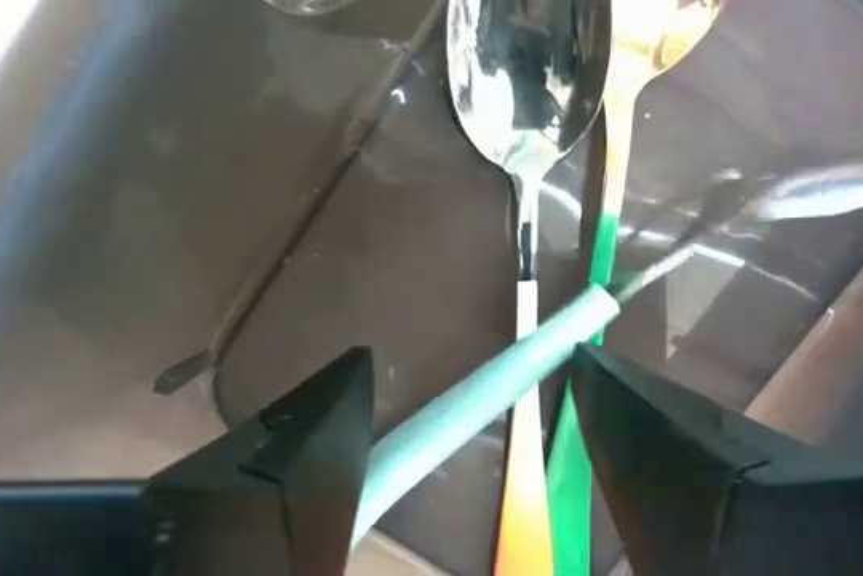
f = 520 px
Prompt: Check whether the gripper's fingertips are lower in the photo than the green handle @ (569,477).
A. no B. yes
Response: A. no

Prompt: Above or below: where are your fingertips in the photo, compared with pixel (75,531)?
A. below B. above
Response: B. above

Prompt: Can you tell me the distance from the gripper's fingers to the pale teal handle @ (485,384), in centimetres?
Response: 0.8 cm

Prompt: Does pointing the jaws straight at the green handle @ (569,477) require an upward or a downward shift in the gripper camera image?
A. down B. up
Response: A. down

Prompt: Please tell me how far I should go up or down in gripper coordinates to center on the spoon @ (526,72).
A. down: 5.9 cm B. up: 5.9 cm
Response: B. up: 5.9 cm

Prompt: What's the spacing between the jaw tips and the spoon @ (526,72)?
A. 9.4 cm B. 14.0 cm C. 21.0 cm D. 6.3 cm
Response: D. 6.3 cm

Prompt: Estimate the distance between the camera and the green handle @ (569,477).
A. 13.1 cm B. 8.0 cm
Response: A. 13.1 cm

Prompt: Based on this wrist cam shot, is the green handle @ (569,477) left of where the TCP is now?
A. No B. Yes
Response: A. No

